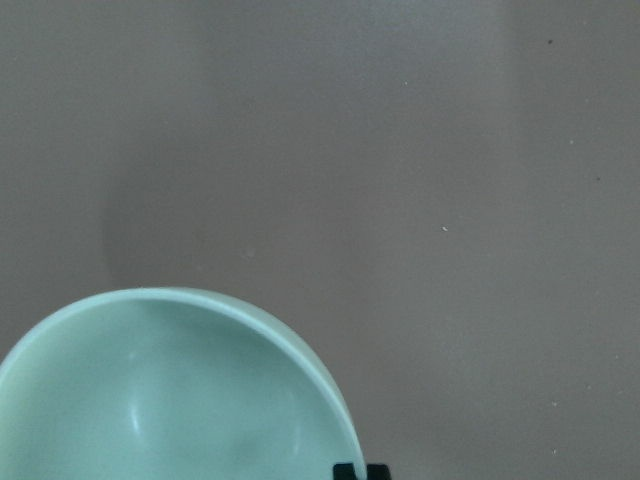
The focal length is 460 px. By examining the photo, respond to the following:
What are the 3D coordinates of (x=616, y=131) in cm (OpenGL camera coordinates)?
(17.4, 6.3, -27.1)

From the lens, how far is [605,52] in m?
0.268

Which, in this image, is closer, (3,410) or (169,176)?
(3,410)

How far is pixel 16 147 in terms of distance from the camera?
30.7cm

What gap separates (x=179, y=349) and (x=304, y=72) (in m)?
0.180

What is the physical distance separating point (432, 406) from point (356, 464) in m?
0.140

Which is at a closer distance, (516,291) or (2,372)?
(2,372)

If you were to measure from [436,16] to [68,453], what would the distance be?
293 millimetres

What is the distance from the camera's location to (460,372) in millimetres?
292

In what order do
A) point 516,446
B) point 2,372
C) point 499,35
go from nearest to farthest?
point 2,372 → point 499,35 → point 516,446

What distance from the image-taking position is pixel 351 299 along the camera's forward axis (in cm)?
29.5

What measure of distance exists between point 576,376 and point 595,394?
16 mm

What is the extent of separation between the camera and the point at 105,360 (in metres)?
0.195

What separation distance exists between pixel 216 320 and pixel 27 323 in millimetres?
196

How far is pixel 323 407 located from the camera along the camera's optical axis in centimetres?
20.0

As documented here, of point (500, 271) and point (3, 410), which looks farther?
point (500, 271)

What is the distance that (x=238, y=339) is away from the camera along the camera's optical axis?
0.203 m

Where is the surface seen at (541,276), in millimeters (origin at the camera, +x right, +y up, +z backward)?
(135, -23, -282)

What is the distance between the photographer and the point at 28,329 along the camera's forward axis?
318 mm

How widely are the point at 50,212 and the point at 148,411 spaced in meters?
0.177

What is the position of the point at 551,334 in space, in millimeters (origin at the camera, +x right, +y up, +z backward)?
(142, -59, -285)

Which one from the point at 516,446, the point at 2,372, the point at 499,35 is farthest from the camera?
the point at 516,446

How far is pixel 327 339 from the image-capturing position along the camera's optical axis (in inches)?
11.75
